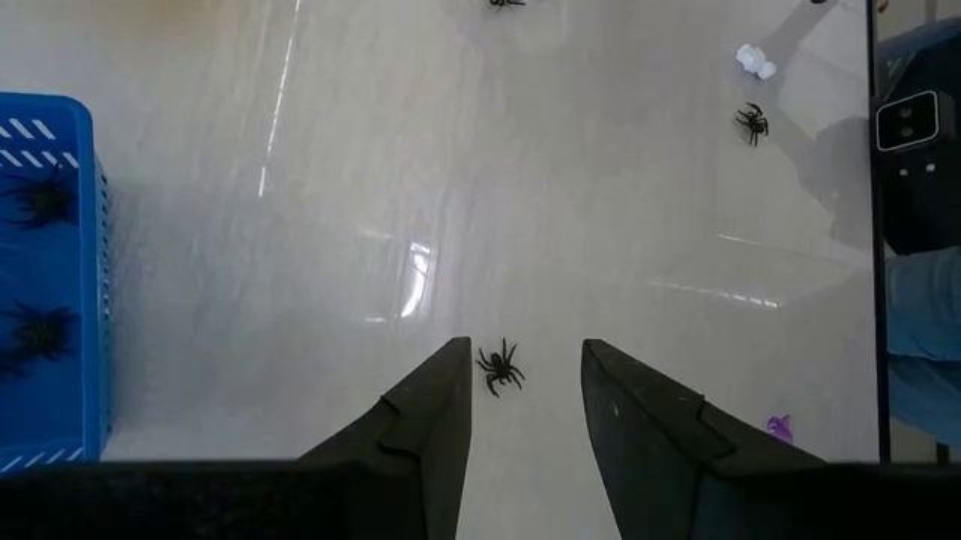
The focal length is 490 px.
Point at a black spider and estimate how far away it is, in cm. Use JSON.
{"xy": [45, 197], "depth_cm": 22.1}
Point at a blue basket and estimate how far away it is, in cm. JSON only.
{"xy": [54, 398], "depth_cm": 21.6}
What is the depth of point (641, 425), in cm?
7.4
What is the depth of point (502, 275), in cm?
30.1
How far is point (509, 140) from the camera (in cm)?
31.2
